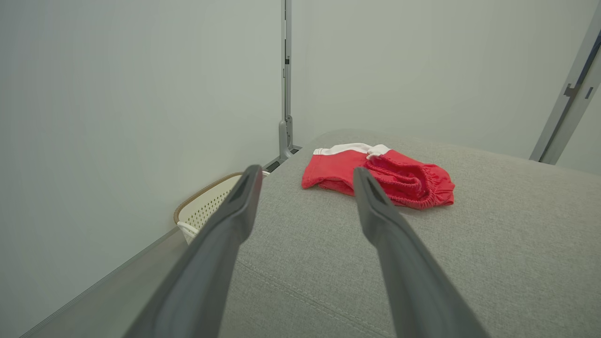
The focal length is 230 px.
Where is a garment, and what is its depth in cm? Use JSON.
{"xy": [390, 175], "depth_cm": 34.3}
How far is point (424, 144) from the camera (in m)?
0.523
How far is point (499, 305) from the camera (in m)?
0.216
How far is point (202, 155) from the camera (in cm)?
68.7
